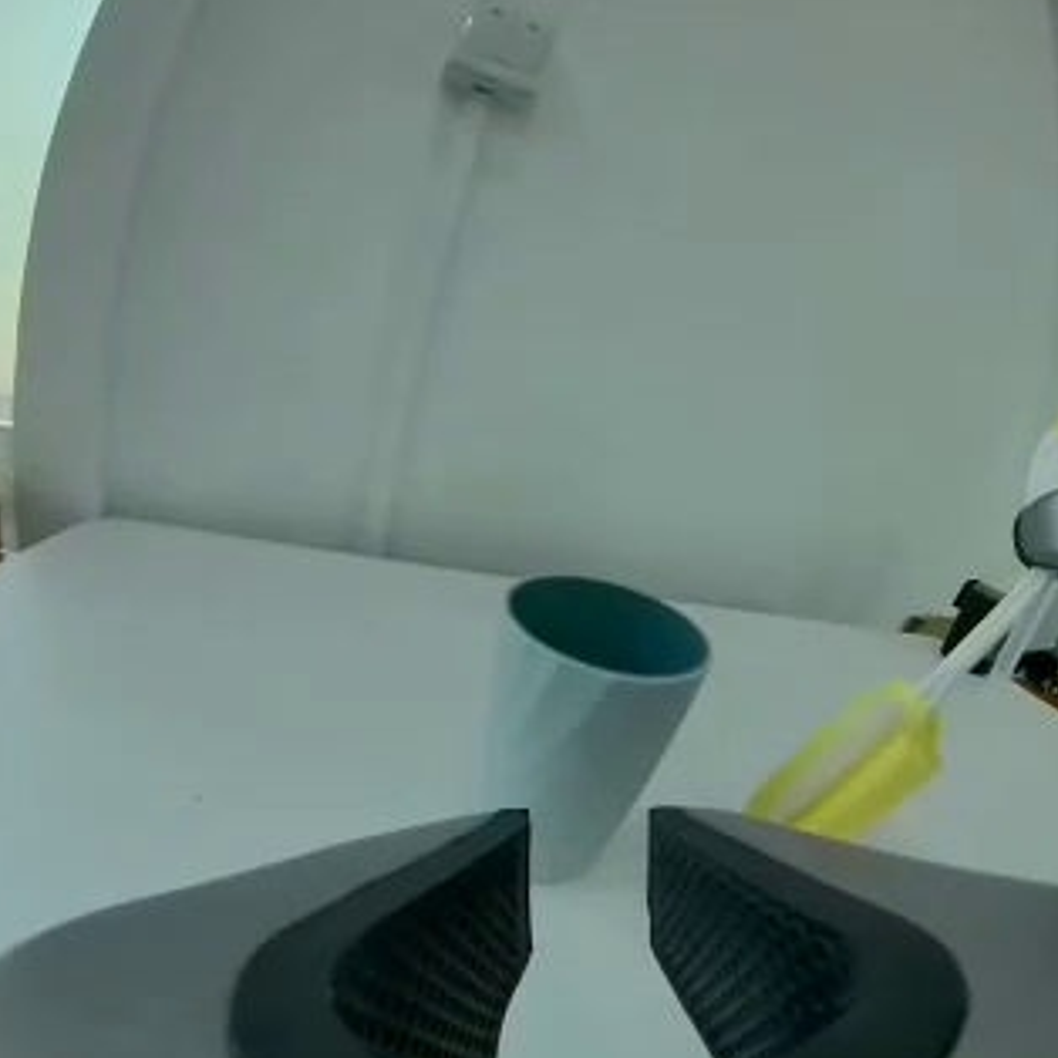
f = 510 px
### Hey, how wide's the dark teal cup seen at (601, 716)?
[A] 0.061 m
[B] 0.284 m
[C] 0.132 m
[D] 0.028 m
A

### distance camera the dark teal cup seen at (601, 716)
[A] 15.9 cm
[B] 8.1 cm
A

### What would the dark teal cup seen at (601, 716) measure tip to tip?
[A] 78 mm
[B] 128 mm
B

